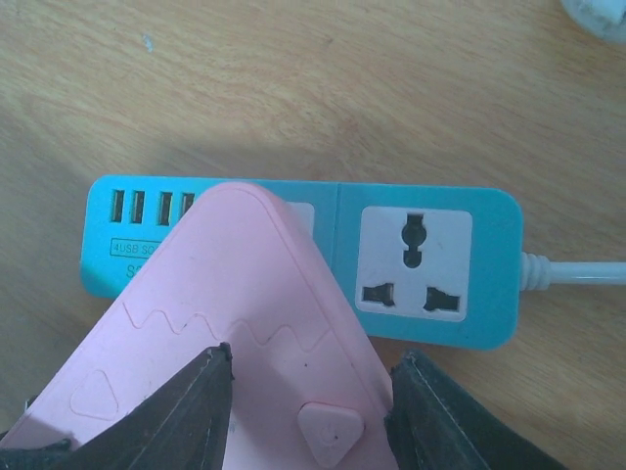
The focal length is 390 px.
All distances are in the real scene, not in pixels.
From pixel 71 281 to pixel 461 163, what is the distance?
0.621 feet

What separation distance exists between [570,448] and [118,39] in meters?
0.26

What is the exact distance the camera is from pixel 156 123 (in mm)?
183

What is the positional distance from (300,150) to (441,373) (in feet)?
0.37

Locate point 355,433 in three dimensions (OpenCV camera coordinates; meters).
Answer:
(0.010, 0.046, 0.087)

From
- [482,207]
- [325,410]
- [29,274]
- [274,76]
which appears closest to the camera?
[325,410]

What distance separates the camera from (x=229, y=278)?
0.10m

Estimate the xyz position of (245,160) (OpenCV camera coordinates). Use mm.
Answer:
(-28, -32, 170)

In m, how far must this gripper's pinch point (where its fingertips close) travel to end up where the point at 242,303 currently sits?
0.02

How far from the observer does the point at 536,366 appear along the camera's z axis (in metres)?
0.14

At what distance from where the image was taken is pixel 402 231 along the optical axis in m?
0.12

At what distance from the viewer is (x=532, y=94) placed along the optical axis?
0.463 ft

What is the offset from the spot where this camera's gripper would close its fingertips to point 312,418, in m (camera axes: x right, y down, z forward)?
(0.000, 0.010, -0.006)

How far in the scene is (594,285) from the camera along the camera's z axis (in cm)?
13.2

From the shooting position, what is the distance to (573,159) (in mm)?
136

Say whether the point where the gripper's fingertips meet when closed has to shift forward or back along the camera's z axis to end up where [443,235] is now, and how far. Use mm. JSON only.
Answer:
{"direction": "forward", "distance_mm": 23}

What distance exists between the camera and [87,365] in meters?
0.11

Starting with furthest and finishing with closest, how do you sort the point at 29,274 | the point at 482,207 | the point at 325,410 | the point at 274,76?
the point at 29,274 → the point at 274,76 → the point at 482,207 → the point at 325,410

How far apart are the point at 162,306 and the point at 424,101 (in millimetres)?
121

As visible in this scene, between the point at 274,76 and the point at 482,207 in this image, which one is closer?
the point at 482,207

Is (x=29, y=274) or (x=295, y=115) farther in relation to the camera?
(x=29, y=274)

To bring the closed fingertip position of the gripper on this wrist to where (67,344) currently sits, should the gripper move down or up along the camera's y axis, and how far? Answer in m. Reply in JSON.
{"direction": "down", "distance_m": 0.022}

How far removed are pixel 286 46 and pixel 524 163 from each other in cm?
10.9

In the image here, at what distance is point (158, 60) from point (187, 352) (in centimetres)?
14.8

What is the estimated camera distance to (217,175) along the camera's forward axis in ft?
0.57

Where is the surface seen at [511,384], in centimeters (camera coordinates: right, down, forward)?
(7.2, 5.5, 13.7)

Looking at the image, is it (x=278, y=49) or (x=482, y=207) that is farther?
(x=278, y=49)
